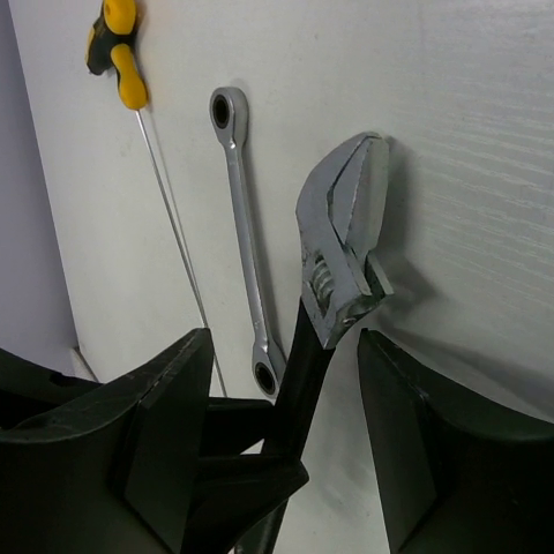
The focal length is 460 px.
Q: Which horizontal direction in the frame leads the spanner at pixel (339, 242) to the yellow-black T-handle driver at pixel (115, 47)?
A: Left.
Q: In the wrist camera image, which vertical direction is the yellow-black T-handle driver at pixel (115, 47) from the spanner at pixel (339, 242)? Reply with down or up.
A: Up.
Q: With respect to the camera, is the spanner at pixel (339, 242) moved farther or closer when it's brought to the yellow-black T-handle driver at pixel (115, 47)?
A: Farther.
